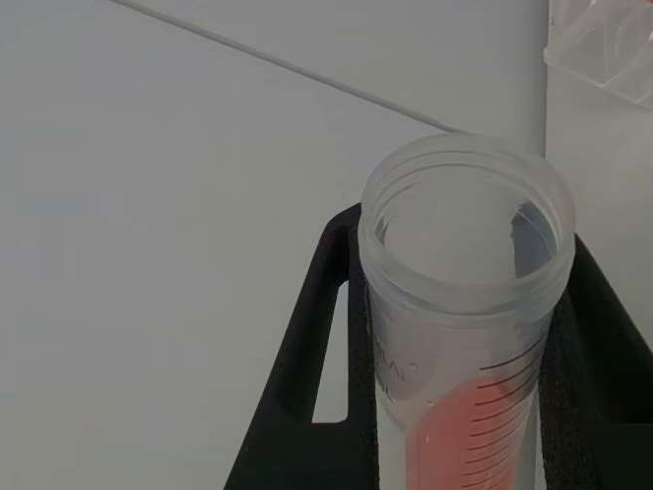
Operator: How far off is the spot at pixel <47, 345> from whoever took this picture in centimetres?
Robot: 30.2 centimeters
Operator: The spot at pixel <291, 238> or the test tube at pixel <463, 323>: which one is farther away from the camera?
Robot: the spot at pixel <291, 238>
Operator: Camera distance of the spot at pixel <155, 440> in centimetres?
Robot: 30.0 centimeters
